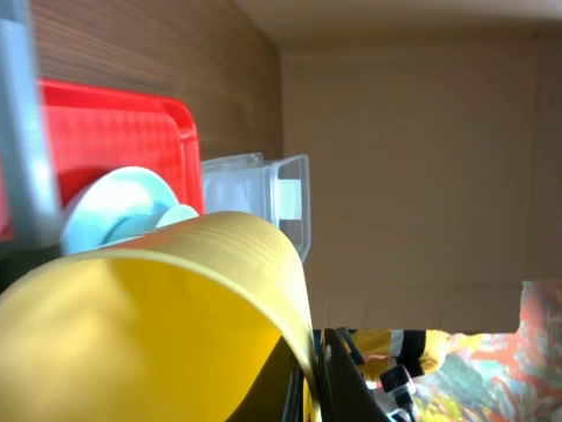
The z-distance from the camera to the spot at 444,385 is 2.56 meters.
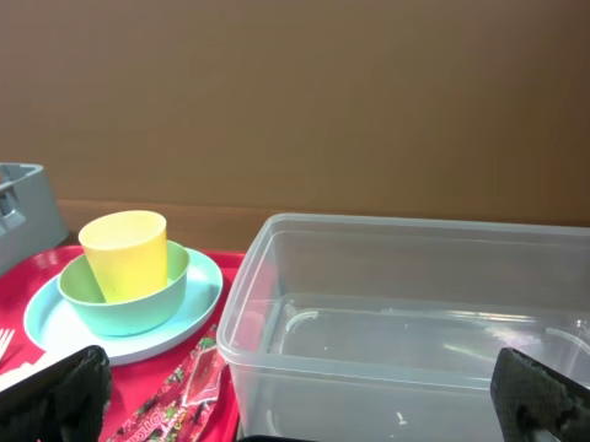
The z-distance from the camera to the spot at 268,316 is 0.36 meters.
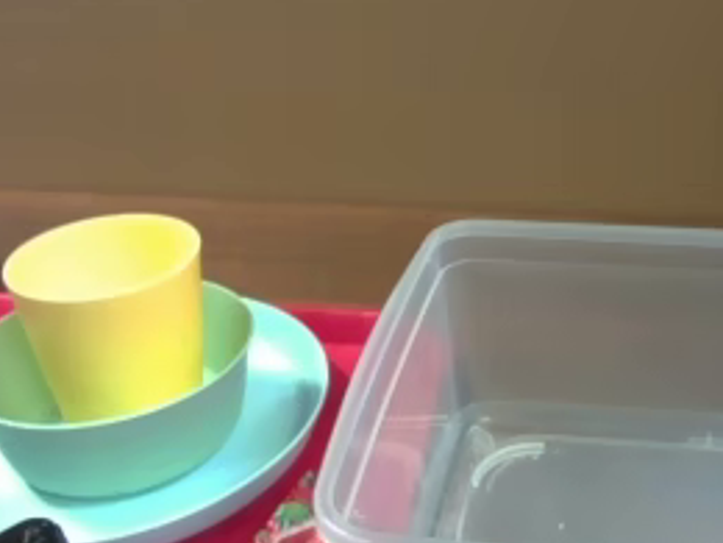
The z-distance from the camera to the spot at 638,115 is 0.56 meters.
